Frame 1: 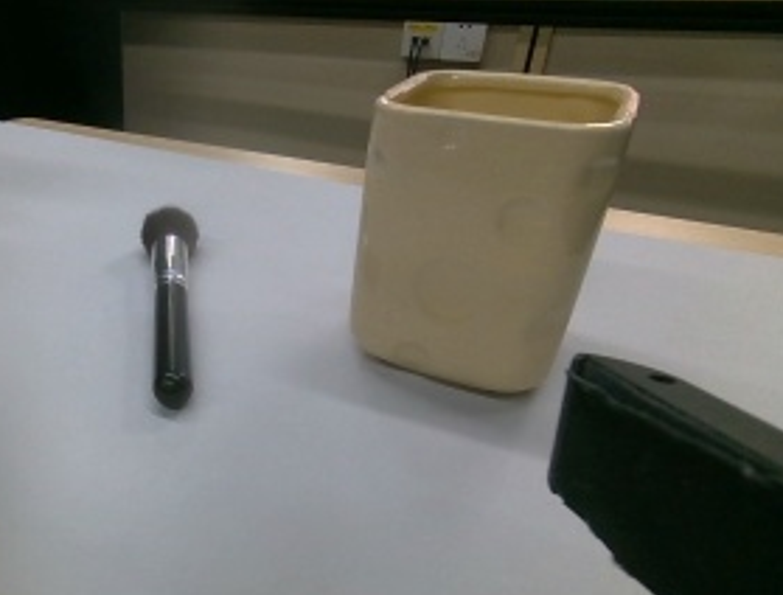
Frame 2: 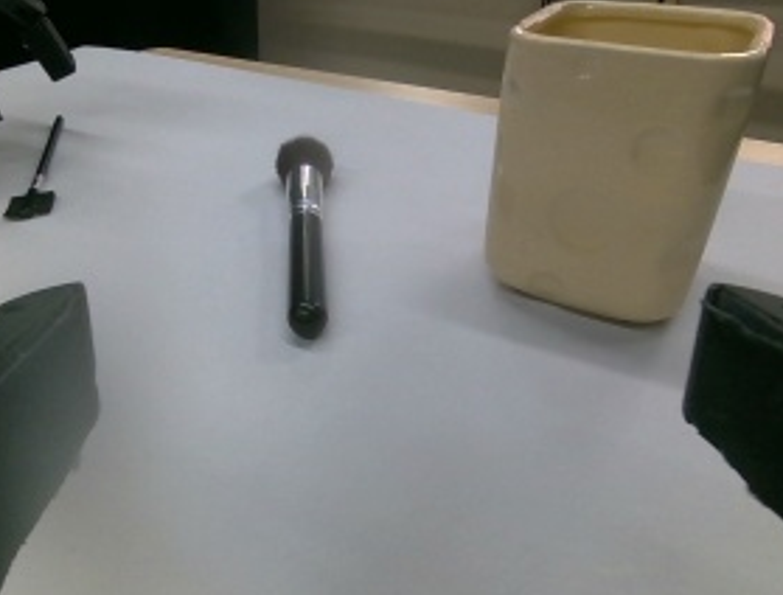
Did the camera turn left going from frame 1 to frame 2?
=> Yes
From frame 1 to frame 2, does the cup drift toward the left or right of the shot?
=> Right
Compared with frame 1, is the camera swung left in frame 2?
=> Yes
